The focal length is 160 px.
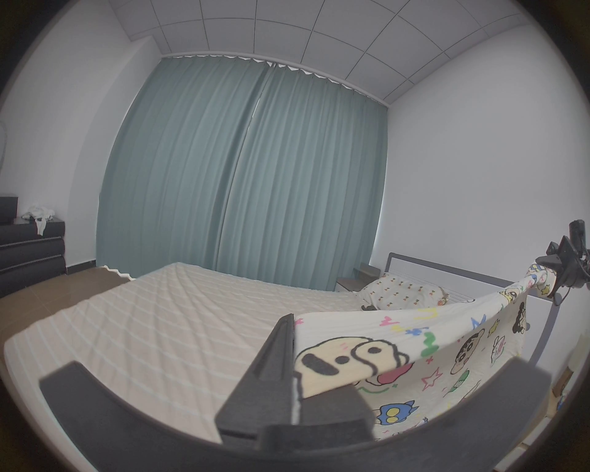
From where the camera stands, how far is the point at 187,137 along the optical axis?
1.263m

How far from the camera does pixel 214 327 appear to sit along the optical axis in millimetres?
586

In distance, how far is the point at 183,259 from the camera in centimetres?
133.7

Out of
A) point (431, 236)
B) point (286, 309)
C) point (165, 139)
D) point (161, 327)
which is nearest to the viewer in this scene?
point (161, 327)

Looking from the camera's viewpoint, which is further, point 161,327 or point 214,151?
point 214,151

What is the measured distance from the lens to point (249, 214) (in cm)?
146.2

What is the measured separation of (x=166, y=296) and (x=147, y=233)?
1052 mm

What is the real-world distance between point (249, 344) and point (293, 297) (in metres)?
0.590

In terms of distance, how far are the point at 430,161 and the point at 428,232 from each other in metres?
0.664

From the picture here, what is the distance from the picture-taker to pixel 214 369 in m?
0.376

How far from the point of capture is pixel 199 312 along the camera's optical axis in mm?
651

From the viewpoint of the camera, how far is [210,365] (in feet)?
1.263

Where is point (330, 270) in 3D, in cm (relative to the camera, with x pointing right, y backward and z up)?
(40.3, -171.1, -38.5)

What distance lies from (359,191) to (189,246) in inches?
74.35

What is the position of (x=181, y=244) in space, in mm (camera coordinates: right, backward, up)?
(-1080, -1328, -81)

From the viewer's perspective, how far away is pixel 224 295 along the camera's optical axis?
89.0cm

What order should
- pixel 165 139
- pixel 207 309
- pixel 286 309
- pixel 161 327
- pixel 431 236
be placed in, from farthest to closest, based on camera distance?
pixel 165 139 → pixel 431 236 → pixel 286 309 → pixel 207 309 → pixel 161 327

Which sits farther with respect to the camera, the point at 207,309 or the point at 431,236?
the point at 431,236

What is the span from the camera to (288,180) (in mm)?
1519

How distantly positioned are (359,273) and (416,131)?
172.4 cm

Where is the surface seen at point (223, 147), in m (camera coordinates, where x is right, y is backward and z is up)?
(-0.680, -1.347, 0.852)

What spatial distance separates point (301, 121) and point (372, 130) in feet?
3.110
